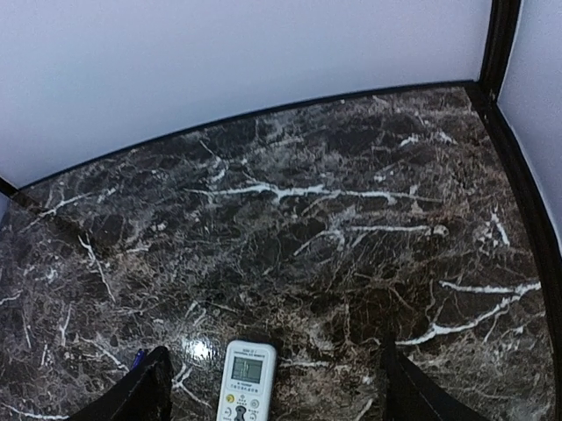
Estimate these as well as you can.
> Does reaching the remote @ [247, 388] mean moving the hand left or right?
left
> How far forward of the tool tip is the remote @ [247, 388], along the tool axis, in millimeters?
89 mm
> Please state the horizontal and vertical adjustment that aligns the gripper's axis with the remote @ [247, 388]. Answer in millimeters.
left by 24 mm and down by 166 mm
